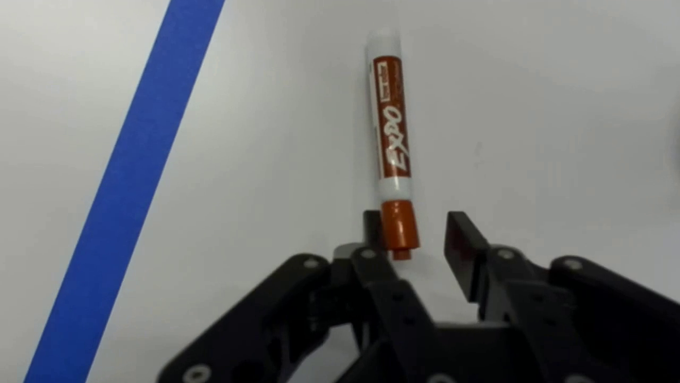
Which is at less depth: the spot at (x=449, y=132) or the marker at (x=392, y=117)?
marker at (x=392, y=117)
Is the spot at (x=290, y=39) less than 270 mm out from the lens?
yes
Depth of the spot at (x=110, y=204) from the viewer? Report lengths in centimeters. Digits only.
18.2
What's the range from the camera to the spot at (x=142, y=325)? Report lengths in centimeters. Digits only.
18.3
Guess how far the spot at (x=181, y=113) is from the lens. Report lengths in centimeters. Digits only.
19.2
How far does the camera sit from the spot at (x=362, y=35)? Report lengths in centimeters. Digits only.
21.7
